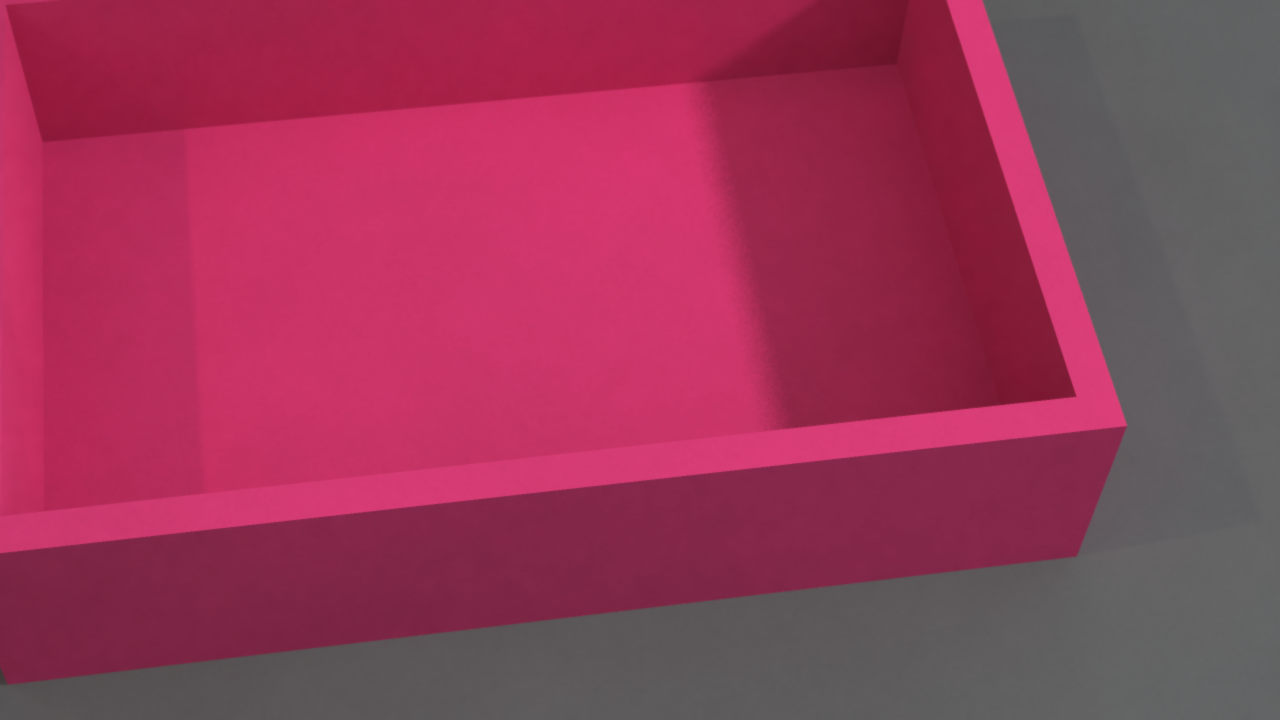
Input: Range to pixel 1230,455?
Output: about 34.2 cm
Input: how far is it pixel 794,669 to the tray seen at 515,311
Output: about 7.3 cm
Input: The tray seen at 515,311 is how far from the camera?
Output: about 34.9 cm
